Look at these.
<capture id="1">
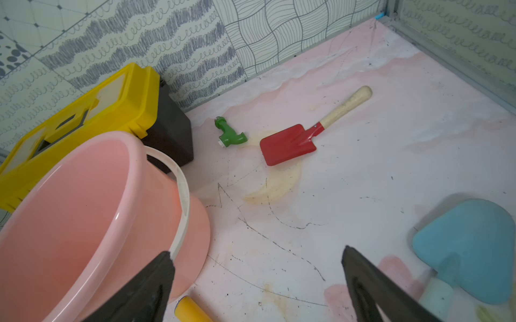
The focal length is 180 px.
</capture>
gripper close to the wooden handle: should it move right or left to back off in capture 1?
Left
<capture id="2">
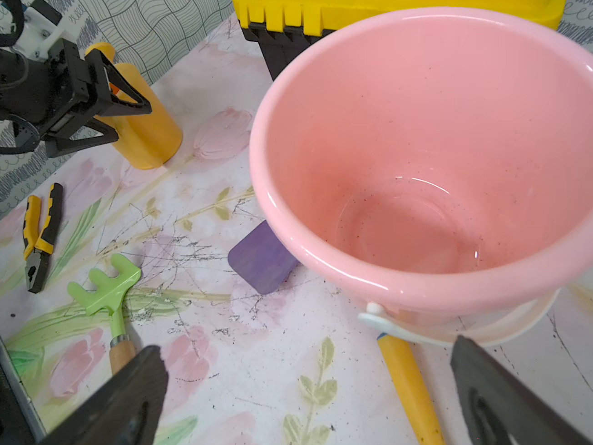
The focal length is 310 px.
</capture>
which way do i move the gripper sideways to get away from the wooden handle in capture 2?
Right
